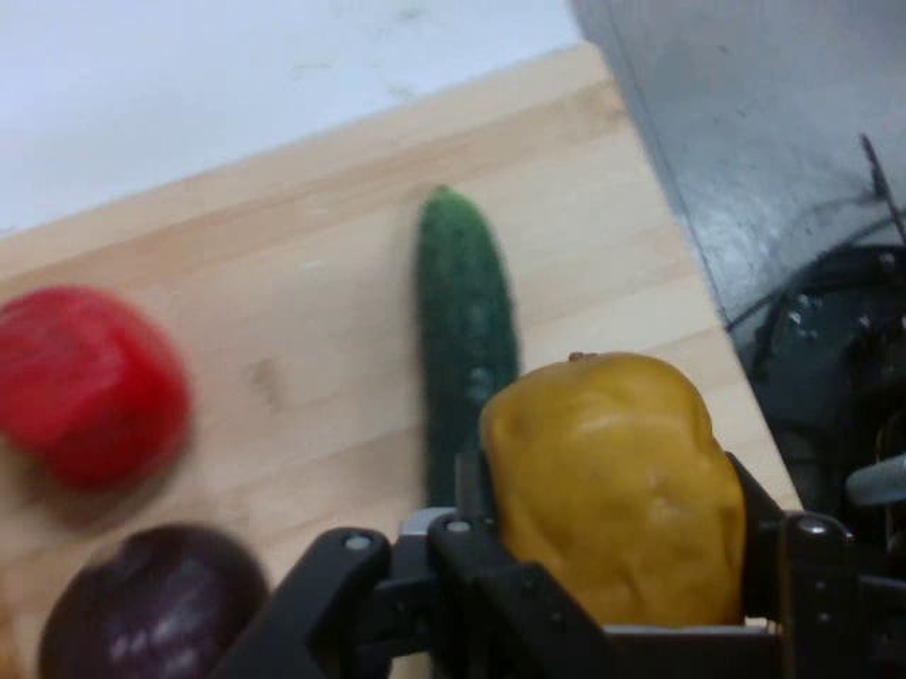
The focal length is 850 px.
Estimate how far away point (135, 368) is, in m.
0.315
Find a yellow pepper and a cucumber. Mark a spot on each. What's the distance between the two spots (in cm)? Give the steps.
Yellow pepper: pixel (617, 491), depth: about 14.9 cm
Cucumber: pixel (467, 335), depth: about 30.9 cm
Difference in the image plane: about 3.6 cm
Depth difference = 30.9 - 14.9 = 16.0 cm
Distance = sqrt(difference in the image plane^2 + depth difference^2) = sqrt(3.6^2 + 16.0^2) = 16.4 cm
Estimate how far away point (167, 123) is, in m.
0.394
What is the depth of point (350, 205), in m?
0.376
